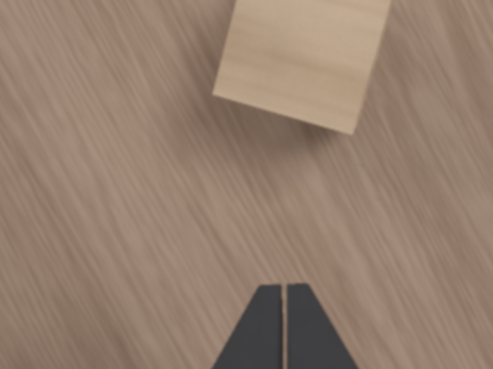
<question>How far to the side of the end effector does the cube lie?</question>
<answer>Roughly 0.005 m to the right for the cube.</answer>
<question>What direction, left or right, puts the gripper in line with the spot at pixel (333, 242)?</question>
<answer>Hmm, right.</answer>
<question>How far in front of the tool tip does the cube sit along the approach axis, ignoring sideways offset?</question>
<answer>The cube is 0.090 m ahead.</answer>
<question>Would the hand remain short of the spot at pixel (333, 242) following a 0.043 m forward move along its axis? True or false?</question>
<answer>True.</answer>
